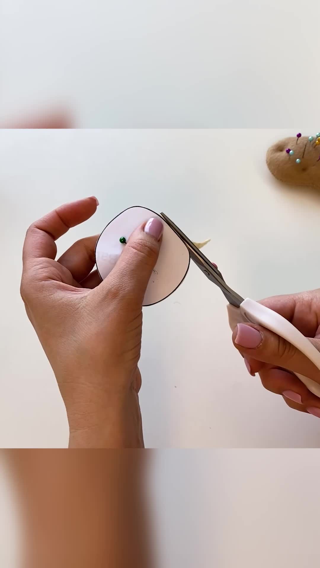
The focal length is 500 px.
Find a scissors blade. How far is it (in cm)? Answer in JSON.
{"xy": [205, 265], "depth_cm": 31.6}
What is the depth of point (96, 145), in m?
0.483
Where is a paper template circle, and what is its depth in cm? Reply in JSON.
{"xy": [166, 260], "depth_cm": 33.5}
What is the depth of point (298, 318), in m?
0.385
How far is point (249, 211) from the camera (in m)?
0.458
